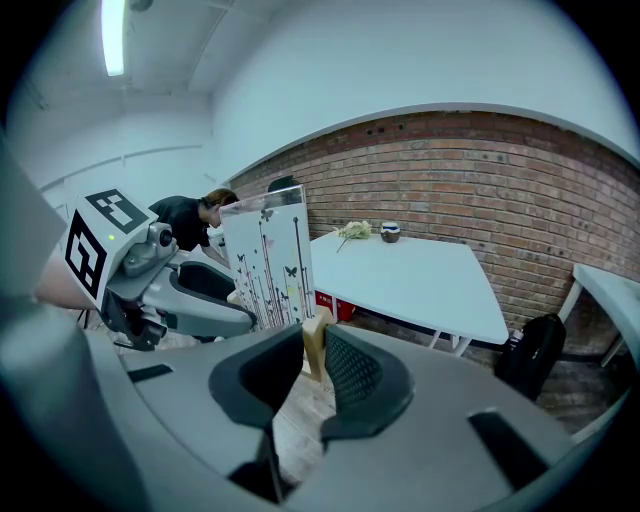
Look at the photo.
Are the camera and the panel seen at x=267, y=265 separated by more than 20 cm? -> no
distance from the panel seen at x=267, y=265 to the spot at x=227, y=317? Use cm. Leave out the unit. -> 4.9
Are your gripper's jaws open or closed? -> Nearly closed, holding something
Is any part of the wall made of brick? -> Yes, the lower part of the wall is brick.
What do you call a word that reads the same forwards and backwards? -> A palindrome
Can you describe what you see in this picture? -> I see a room with a brick and white wall, a white table with pale flowers and a small jar on it, a person leaning over, another gripper with black-and-white markers, and a clear-edged panel with a butterfly design in front of my own gripper.
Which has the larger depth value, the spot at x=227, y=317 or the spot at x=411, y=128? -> spot at x=411, y=128
